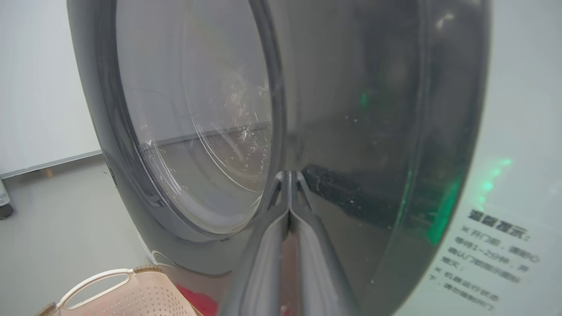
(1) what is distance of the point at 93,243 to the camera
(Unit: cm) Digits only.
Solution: 68.3
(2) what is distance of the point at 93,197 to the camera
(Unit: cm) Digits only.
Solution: 89.4
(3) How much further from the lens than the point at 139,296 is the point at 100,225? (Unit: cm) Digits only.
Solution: 34.9
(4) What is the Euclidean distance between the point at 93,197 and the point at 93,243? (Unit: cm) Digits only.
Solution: 30.9
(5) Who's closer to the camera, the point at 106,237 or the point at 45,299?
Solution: point at 45,299
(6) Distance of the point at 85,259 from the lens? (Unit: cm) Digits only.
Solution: 61.9
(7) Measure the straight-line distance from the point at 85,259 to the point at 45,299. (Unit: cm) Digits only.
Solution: 13.8
